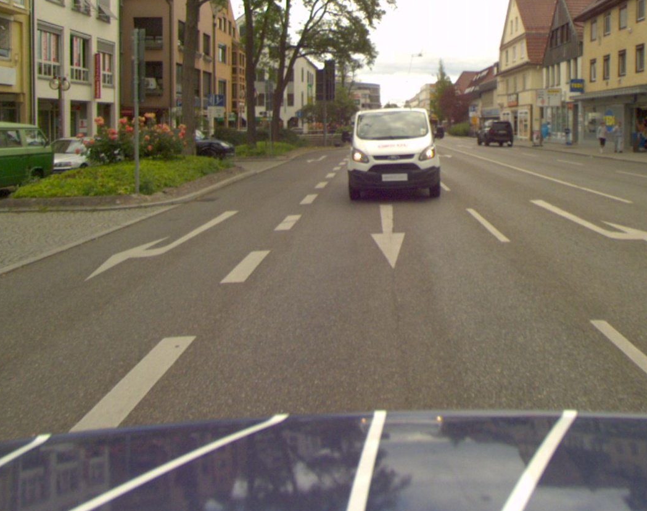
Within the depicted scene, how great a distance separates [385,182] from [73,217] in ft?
20.6

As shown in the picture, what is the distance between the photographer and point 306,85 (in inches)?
2924

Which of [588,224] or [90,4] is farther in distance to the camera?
[90,4]

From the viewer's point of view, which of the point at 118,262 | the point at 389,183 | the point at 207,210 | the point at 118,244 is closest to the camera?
the point at 118,262

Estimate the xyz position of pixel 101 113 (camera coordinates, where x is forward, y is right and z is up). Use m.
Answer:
(41.39, -16.00, 10.48)

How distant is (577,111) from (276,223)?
34544 mm

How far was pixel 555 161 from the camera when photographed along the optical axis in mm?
20604

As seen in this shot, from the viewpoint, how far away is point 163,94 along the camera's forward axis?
41.4 m

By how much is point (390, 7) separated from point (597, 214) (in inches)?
1071

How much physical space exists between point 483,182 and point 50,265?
10472 millimetres

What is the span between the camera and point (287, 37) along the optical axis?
3356 centimetres

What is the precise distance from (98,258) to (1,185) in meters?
7.65

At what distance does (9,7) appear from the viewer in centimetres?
2514

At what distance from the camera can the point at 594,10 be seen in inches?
1248

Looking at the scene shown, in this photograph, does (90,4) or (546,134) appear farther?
(546,134)

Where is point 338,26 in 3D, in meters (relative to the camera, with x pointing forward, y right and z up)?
(31.33, 0.90, 13.48)

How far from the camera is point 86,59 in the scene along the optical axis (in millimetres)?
34366

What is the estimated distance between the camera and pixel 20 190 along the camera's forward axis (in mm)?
15634

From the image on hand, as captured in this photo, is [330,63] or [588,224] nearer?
[588,224]

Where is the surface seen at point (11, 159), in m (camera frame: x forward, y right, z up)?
(14.33, -7.52, 2.43)

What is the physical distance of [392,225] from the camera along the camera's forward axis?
30.2 ft

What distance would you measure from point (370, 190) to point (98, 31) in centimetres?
3051

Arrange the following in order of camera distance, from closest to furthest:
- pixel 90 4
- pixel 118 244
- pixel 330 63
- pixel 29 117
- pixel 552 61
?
pixel 118 244 < pixel 29 117 < pixel 90 4 < pixel 330 63 < pixel 552 61
